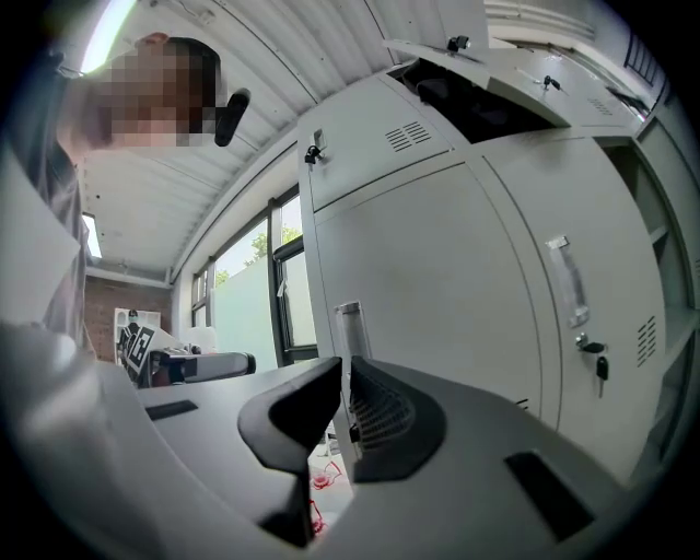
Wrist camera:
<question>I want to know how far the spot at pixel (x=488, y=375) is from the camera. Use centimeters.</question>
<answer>13.6 centimeters or so.</answer>
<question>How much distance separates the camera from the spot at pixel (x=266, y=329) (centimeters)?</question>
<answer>138.9 centimeters from the camera.</answer>
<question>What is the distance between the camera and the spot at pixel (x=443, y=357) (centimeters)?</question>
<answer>Approximately 16.4 centimeters.</answer>
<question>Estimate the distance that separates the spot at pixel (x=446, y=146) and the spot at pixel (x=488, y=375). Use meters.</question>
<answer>It's about 0.322 meters.</answer>
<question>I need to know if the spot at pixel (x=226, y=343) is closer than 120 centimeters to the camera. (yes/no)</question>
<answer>No.</answer>
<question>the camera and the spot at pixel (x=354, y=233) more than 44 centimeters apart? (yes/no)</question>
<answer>No.</answer>
